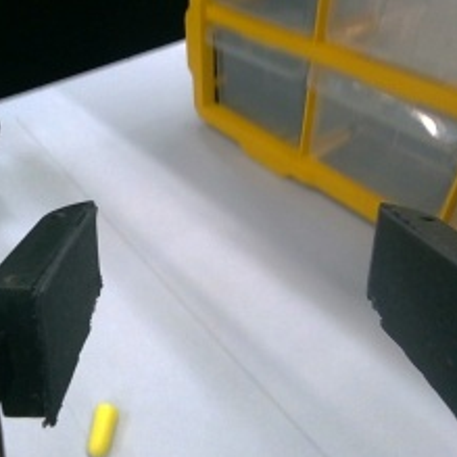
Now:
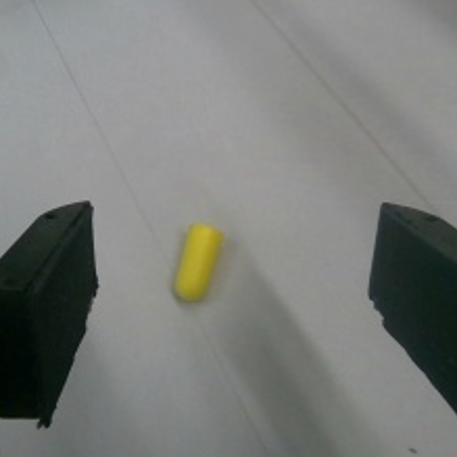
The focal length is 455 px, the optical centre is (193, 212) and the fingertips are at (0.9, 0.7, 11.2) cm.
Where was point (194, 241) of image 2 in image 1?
[99, 413]
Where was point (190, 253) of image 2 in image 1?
[98, 422]
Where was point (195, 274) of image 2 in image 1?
[100, 437]
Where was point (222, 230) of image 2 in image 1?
[118, 405]
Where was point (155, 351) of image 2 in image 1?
out of view
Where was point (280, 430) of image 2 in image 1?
out of view
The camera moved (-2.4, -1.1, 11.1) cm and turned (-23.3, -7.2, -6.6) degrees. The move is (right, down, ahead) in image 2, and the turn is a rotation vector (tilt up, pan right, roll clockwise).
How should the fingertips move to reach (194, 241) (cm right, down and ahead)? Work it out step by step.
In image 1: (99, 413)
Lens distortion: small
Without the rotation = (99, 413) rotated by (23.3, 7.2, 6.6) degrees = (153, 207)
Shift in x = 153 - 194 = -41 px
Pixels from centre = 153 - 193 = -40 px
Depth = (focal length · move right - pixels from centre · move ahead) / shift = (455 · (-2.4) - (-40) · 11.1) / (-41) = (-1092 - (-444)) / (-41) = -648 / (-41) = 15.8 cm
Right of the camera = (x - centre x) · depth / focal length = (194 - 193) · 15.8 / 455 = 0.0 cm
Down from the camera = (y - centre y) · depth / focal length = (241 - 212) · 15.8 / 455 = 1.0 cm
From the fingertips = (right, down, depth) - fingertips = (0.0, 1.0, 15.8) - (0.9, 0.7, 11.2) = (-0.9, 0.3, 4.6) cm
Between the fingers? no
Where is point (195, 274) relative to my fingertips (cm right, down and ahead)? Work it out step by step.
In image 1: (100, 437)
Lens distortion: small
Without the rotation = (100, 437) rotated by (23.3, 7.2, 6.6) degrees = (153, 227)
Shift in y = 227 - 274 = -47 px
Pixels from centre = 227 - 212 = 15 px
Depth = (focal length · move down - pixels from centre · move ahead) / shift = (455 · (-1.1) - 15 · 11.1) / (-47) = (-500.5 - 166.5) / (-47) = -667 / (-47) = 14.2 cm
Right of the camera = (x - centre x) · depth / focal length = (195 - 193) · 14.2 / 455 = 0.1 cm
Down from the camera = (y - centre y) · depth / focal length = (274 - 212) · 14.2 / 455 = 1.9 cm
From the fingertips = (right, down, depth) - fingertips = (0.1, 1.9, 14.2) - (0.9, 0.7, 11.2) = (-0.8, 1.2, 3.0) cm
Between the fingers? no
